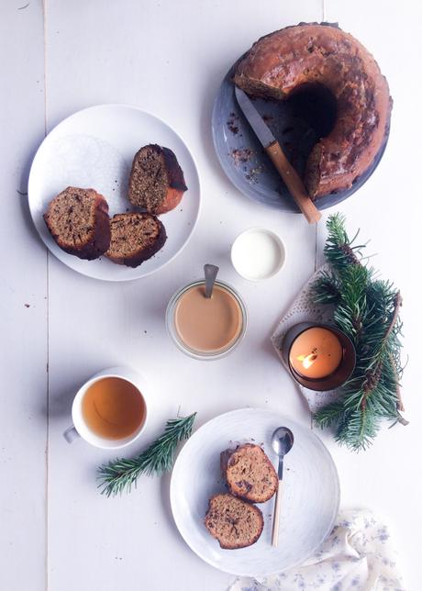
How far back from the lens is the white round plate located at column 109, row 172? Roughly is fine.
1.04 meters.
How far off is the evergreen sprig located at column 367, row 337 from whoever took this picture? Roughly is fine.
1.02 meters.
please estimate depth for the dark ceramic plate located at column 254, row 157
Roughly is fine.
1.05 meters.
